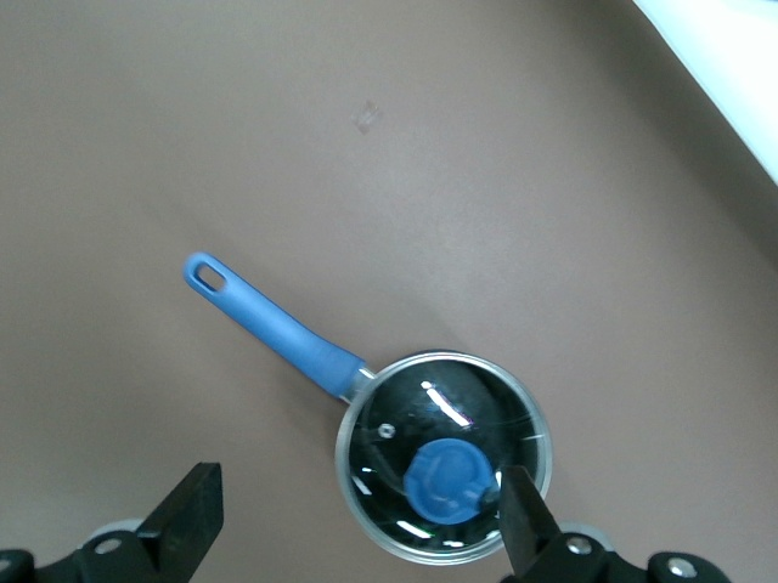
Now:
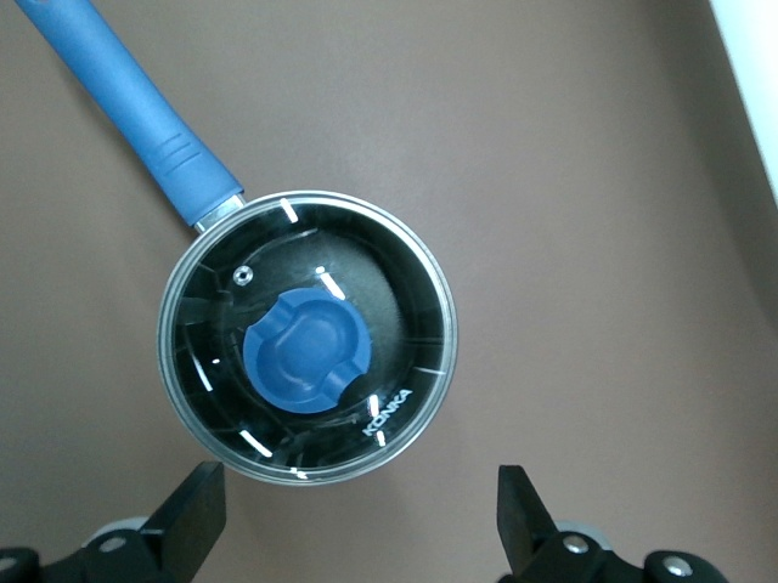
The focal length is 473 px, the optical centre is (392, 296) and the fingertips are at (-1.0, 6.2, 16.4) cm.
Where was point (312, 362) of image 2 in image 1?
[452, 486]
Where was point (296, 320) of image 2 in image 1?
[434, 461]
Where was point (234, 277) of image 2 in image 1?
[380, 432]
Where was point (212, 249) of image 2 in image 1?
[359, 417]
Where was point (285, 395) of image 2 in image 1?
[440, 513]
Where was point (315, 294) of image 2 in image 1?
[444, 443]
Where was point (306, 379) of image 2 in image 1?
[450, 497]
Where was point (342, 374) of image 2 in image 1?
[473, 489]
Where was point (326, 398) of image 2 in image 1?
[468, 510]
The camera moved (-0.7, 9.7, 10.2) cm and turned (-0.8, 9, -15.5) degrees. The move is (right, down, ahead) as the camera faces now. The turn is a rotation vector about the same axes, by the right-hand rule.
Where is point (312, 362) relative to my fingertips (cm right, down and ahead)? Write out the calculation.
Same point in image 1: (452, 486)
Lens distortion: small
With the camera's turn undone = (452, 486) rotated by (0.8, -9, 15.5) degrees = (326, 478)
Shift in y = 478 - 362 = 116 px
Pixels from centre = 478 - 296 = 182 px
Depth = (focal length × move down - pixels from centre × move ahead) / shift = (473 × 9.7 - 182 × 10.2) / 116 = (4588.1 - 1856.4) / 116 = 2731.7 / 116 = 23.5 cm
Right of the camera = (x - centre x) × depth / focal length = (312 - 392) × 23.5 / 473 = -4.0 cm
Down from the camera = (y - centre y) × depth / focal length = (362 - 296) × 23.5 / 473 = 3.3 cm
Offset = (right, down, depth) - fingertips = (-4.0, 3.3, 23.5) - (-1.0, 6.2, 16.4) = (-3.0, -2.9, 7.1) cm
Between the fingers? no
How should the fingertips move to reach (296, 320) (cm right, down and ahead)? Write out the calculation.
Same point in image 1: (434, 461)
Lens distortion: small
With the camera's turn undone = (434, 461) rotated by (0.8, -9, 15.5) degrees = (316, 450)
Shift in y = 450 - 320 = 130 px
Pixels from centre = 450 - 296 = 154 px
Depth = (focal length × move down - pixels from centre × move ahead) / shift = (473 × 9.7 - 154 × 10.2) / 130 = (4588.1 - 1570.8) / 130 = 3017.3 / 130 = 23.2 cm
Right of the camera = (x - centre x) × depth / focal length = (296 - 392) × 23.2 / 473 = -4.7 cm
Down from the camera = (y - centre y) × depth / focal length = (320 - 296) × 23.2 / 473 = 1.2 cm
Offset = (right, down, depth) - fingertips = (-4.7, 1.2, 23.2) - (-1.0, 6.2, 16.4) = (-3.7, -5.0, 6.8) cm
Between the fingers? no
